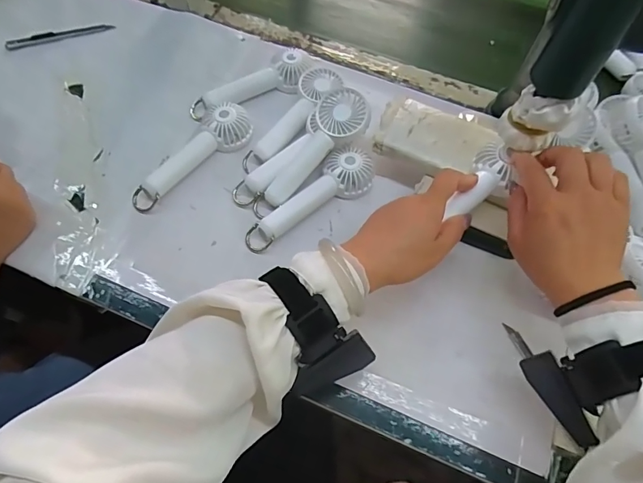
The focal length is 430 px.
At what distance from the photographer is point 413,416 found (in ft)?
1.24

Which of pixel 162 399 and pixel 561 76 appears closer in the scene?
pixel 162 399

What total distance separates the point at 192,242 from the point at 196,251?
12mm

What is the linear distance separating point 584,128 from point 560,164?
135 mm

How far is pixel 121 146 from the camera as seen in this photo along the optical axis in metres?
0.49

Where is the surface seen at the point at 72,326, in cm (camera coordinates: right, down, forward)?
(-56.7, 19.3, 97.0)

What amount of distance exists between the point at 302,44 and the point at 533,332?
465mm

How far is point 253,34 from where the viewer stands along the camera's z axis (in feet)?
1.95

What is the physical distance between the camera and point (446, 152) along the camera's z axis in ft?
1.46

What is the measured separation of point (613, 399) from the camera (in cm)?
29.0

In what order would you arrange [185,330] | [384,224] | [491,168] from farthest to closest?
1. [491,168]
2. [384,224]
3. [185,330]

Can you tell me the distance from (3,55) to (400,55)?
54.0 centimetres

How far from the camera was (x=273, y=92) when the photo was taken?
54.8 centimetres

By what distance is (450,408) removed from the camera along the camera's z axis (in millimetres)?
382

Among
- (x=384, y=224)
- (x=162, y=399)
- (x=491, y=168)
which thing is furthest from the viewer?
(x=491, y=168)

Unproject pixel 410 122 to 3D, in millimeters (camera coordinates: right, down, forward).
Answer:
(97, -129, 462)

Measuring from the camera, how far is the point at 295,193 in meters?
0.46

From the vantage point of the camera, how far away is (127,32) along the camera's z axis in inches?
23.05

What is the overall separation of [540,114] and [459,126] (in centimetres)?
11.7

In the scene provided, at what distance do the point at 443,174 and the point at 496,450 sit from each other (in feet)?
0.80

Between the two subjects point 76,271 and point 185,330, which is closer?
point 185,330

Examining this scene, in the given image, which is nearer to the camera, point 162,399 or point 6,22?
point 162,399

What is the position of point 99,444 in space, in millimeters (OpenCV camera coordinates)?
(-124, 114, 239)
